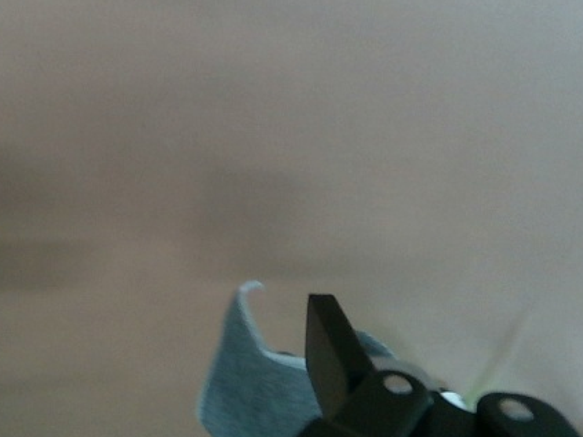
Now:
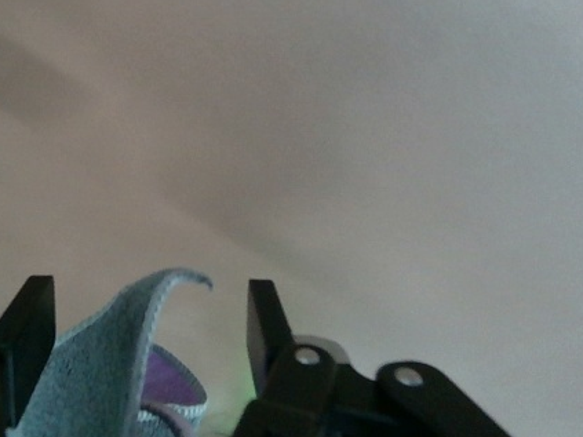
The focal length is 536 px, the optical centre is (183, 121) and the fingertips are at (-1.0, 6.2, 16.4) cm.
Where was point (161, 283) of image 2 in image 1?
[239, 301]
